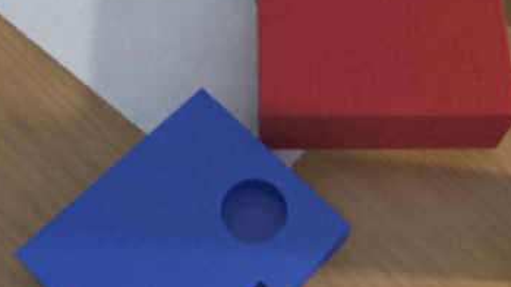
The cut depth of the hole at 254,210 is 2 centimeters.
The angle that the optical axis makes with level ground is 69°.
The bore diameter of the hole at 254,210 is 4 centimeters.
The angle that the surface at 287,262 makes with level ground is 0°.
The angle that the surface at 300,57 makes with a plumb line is 90°.
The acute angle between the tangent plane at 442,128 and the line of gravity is 0°.
